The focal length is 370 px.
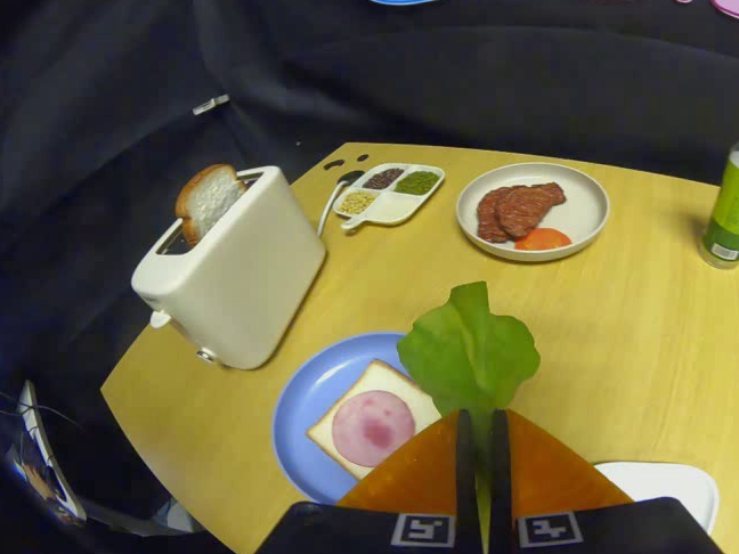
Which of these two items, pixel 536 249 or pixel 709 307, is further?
pixel 536 249

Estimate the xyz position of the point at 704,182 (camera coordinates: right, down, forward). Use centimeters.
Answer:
(55.5, -19.1, 42.8)

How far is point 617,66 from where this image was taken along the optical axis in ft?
1.280

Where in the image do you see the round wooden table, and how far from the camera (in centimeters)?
(717,377), 21.6 centimeters

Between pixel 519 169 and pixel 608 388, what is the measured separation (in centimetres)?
39.3

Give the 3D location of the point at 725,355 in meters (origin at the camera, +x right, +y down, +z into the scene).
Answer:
(0.323, 0.093, 0.224)

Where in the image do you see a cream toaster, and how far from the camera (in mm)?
(233, 269), 370 mm

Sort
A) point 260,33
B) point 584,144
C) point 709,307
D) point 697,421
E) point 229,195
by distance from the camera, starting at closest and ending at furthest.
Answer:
point 697,421 → point 709,307 → point 229,195 → point 584,144 → point 260,33

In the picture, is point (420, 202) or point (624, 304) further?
point (420, 202)

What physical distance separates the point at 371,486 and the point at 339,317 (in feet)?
1.159

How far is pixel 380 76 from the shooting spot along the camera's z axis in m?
0.667

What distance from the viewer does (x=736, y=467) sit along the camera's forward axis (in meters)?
0.151

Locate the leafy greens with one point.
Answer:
[469, 351]

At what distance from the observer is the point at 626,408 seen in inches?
9.58

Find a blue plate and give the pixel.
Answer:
[303, 397]

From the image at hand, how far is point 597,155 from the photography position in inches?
20.99

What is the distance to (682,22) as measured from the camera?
26.1cm

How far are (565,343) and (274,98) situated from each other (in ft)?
3.015

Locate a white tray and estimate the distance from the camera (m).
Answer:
[666, 486], 0.173 m

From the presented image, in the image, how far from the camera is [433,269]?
450 millimetres

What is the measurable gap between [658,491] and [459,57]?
0.743m

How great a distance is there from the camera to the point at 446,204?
54.4cm
